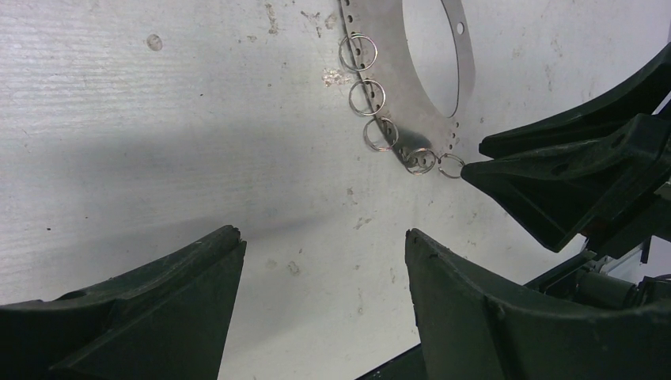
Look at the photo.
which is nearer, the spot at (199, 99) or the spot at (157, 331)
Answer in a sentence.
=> Measured from the camera, the closer of the spot at (199, 99) and the spot at (157, 331) is the spot at (157, 331).
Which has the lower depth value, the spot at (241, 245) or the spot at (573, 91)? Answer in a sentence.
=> Weighing the spot at (241, 245) against the spot at (573, 91) for camera distance, the nearer is the spot at (241, 245).
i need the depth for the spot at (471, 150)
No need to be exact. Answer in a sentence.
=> From the viewpoint of this photo, the spot at (471, 150) is 30cm away.
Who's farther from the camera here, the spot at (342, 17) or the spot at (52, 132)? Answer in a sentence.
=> Between the spot at (52, 132) and the spot at (342, 17), the one that lies farther from the camera is the spot at (342, 17).
